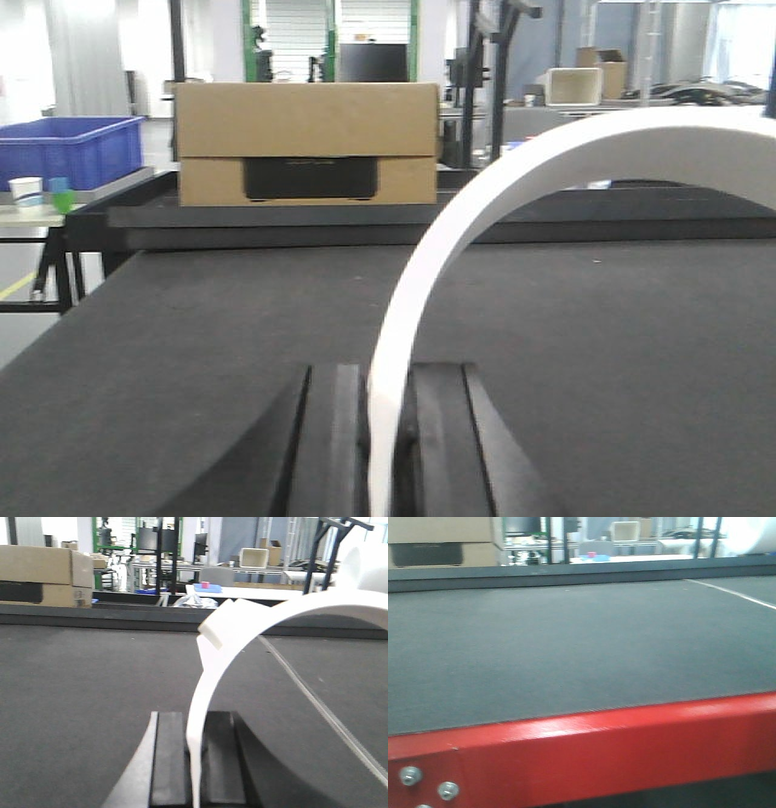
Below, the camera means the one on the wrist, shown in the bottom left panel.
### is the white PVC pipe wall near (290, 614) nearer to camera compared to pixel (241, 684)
yes

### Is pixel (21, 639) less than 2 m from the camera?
yes

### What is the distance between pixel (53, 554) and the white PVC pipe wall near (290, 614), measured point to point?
1.157 m

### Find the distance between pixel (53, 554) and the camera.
1.077 m

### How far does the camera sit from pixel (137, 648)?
0.973 m

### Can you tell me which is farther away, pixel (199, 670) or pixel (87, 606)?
pixel (87, 606)

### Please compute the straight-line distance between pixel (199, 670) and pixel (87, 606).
0.689 m

